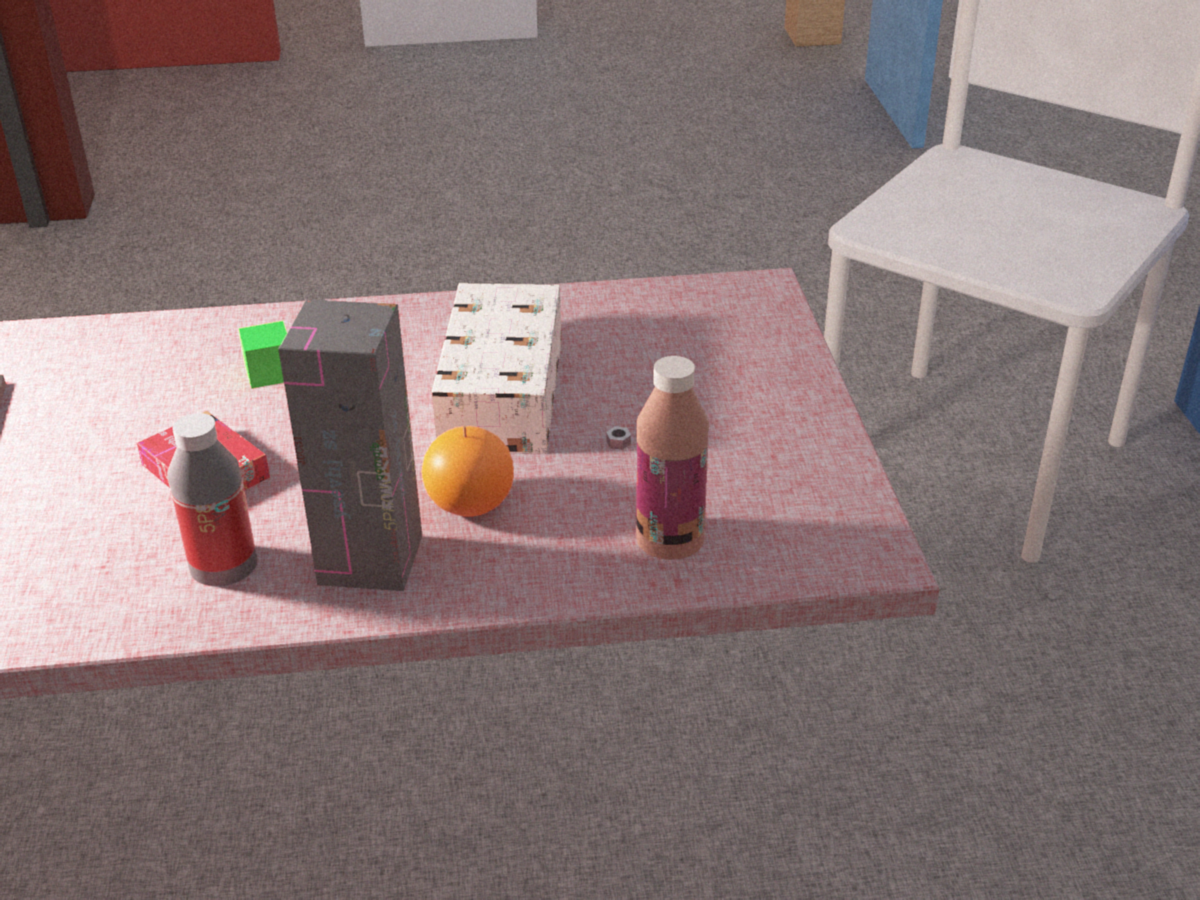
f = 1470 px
Query: distance camera the box at pixel (353,442)
In feet, please. Return JSON.
Result: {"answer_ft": 3.4}
Query: distance camera the spot at (1053,70)
In feet, please. Return JSON.
Result: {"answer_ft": 7.6}
Query: distance camera the bottle at pixel (210,504)
In feet, please. Return JSON.
Result: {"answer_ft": 3.6}
